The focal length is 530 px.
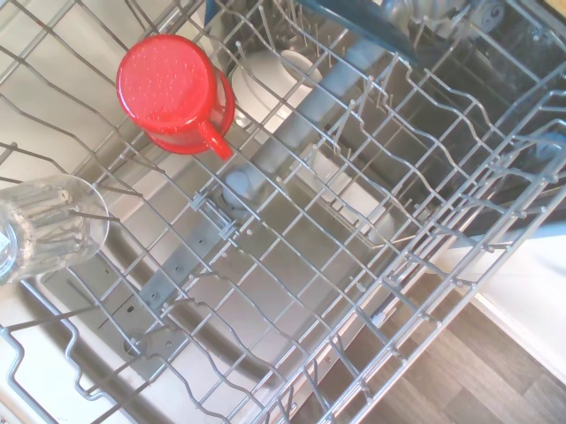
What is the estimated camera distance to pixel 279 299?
78.0cm

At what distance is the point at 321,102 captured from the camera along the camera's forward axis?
500mm

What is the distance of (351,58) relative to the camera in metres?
0.504

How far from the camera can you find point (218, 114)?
1.499 ft

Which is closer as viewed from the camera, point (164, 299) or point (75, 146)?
point (164, 299)

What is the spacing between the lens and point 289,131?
499mm

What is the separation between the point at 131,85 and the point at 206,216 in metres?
0.137

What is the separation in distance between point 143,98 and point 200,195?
0.355 ft

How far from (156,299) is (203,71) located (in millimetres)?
235

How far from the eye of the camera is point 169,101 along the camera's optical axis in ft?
1.378

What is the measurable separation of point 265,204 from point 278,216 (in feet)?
0.983

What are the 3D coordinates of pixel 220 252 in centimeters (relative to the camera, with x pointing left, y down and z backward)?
(6.8, 3.6, -51.6)

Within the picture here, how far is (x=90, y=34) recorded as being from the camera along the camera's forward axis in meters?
0.585

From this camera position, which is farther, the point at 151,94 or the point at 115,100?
the point at 115,100

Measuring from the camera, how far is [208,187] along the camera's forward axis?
0.500 m

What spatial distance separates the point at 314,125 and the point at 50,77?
1.027 feet

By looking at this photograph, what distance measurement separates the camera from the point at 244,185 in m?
0.493

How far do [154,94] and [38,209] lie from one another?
0.128 metres

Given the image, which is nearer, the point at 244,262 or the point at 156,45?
the point at 156,45

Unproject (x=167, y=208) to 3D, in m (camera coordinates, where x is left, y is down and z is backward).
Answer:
(0.187, -0.009, -0.806)

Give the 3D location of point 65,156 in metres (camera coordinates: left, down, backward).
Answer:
(0.323, -0.084, -0.766)
